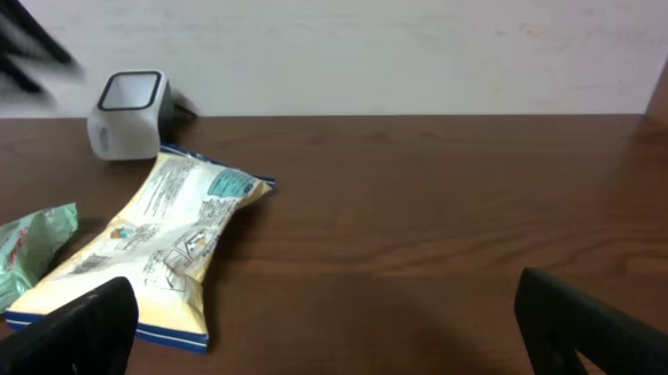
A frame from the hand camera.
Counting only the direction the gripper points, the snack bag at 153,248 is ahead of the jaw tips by 6.4 inches.
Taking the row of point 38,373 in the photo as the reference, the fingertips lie above it.
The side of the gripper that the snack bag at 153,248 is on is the left.
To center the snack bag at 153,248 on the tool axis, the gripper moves 5.1 inches to the left and 4.0 inches down.
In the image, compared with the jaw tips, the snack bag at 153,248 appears higher.
